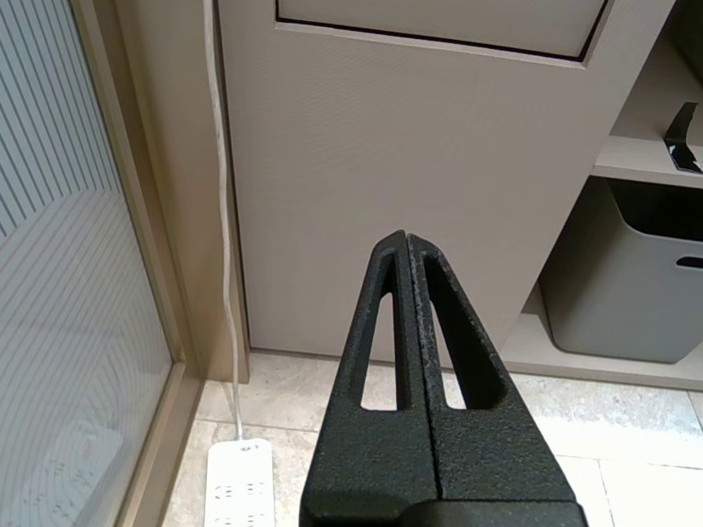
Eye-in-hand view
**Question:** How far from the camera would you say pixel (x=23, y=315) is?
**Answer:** 16 in

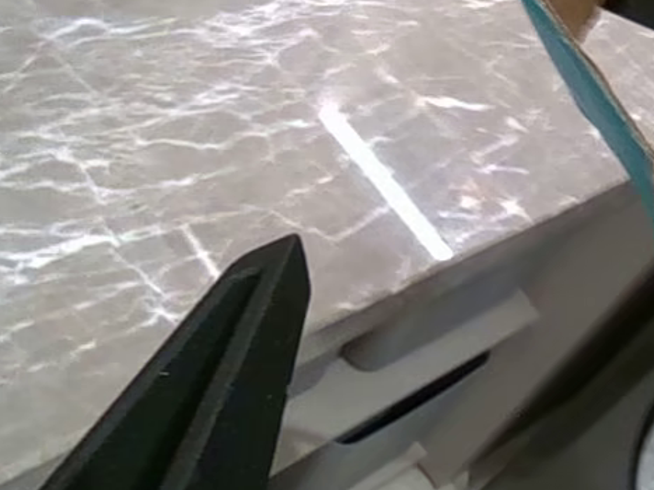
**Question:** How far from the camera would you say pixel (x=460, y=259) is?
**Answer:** 21 in

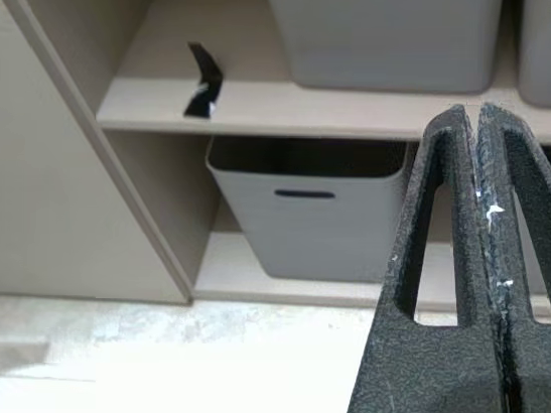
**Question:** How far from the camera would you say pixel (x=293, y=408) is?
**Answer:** 41 in

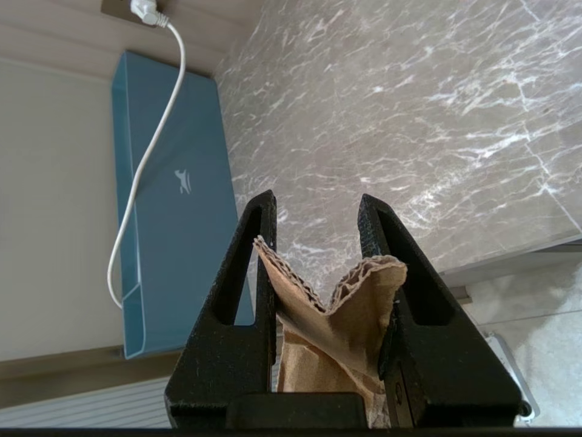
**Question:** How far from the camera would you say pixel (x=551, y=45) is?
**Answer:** 13 in

